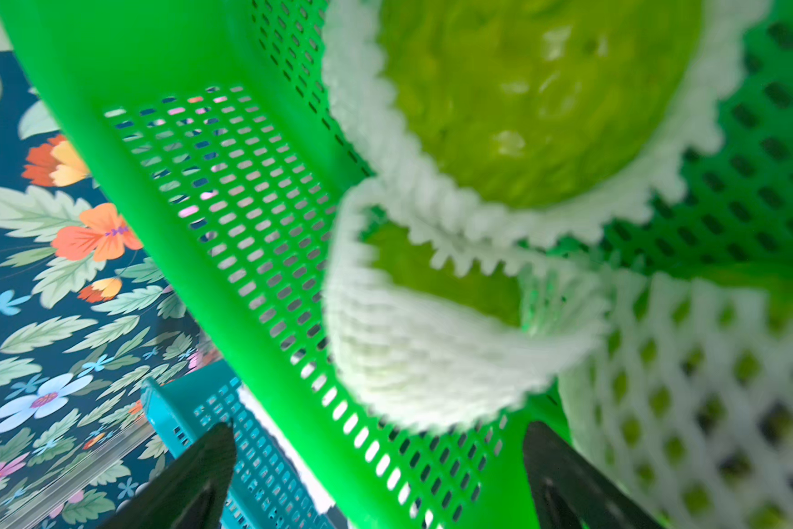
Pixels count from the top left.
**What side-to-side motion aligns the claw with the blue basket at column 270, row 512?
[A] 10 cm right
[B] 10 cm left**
[B]

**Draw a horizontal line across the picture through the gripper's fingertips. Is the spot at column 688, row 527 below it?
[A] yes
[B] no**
[A]

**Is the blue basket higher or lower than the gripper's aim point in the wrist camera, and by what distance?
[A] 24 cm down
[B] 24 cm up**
[A]

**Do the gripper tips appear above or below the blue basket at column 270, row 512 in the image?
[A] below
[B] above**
[B]

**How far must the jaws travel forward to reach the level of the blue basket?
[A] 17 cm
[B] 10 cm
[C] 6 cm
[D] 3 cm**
[B]

